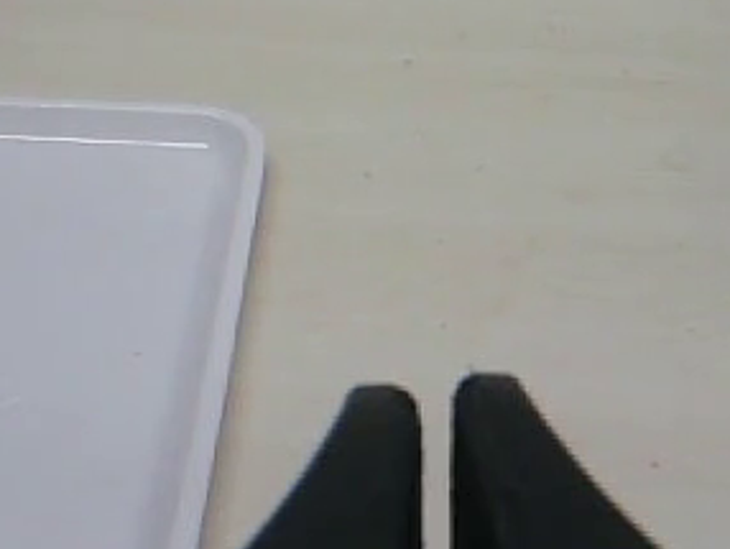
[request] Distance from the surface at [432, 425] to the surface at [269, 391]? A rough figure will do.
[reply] 50 mm
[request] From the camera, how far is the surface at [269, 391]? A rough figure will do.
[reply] 382 mm
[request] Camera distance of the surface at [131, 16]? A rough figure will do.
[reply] 549 mm
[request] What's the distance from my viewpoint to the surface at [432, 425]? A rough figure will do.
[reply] 372 mm
